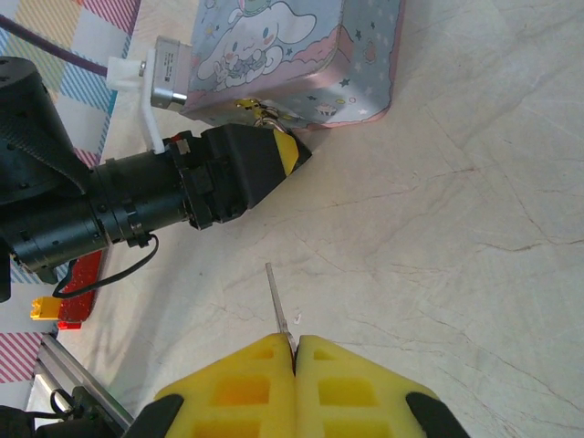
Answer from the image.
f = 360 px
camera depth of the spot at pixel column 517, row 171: 195 millimeters
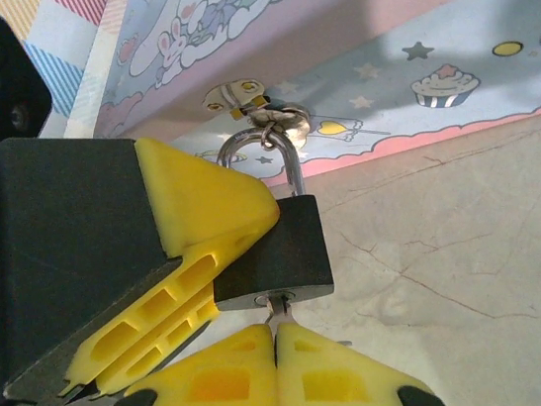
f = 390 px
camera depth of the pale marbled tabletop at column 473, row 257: 116 millimeters
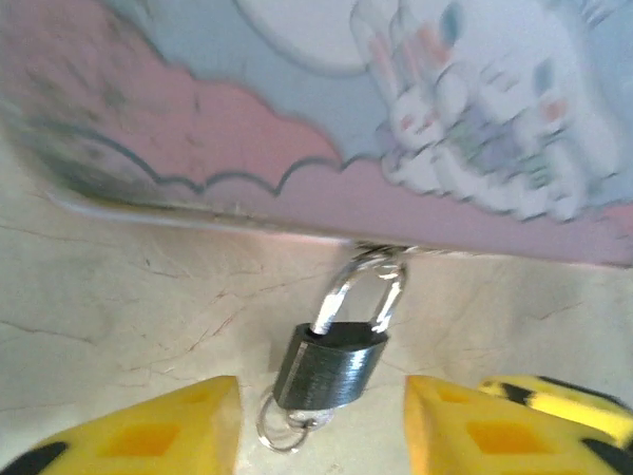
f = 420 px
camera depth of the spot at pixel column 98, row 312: 114 millimeters
